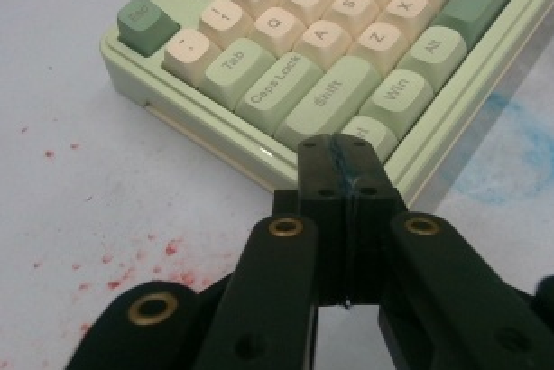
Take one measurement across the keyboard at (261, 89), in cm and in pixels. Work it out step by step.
True size ~ 16.3 cm
Endpoints: (116, 89), (491, 89)
Size in pixels = 491 - 116 = 375 px
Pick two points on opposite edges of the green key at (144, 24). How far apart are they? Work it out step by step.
True size ~ 1.9 cm
Endpoints: (127, 44), (159, 8)
Size in pixels = sqrt((159 - 127)**2 + (44 - 8)**2) = 48 px
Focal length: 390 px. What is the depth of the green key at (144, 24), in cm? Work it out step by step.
Depth = focal length * true size / size in pixels = 390 * 1.9 / 48 = 15.4 cm
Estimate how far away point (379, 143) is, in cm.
12.4
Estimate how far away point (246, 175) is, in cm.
15.8
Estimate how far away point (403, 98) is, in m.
0.130
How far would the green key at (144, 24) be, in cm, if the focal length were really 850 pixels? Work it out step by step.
Depth = focal length * true size / size in pixels = 850 * 1.9 / 48 = 33.6 cm
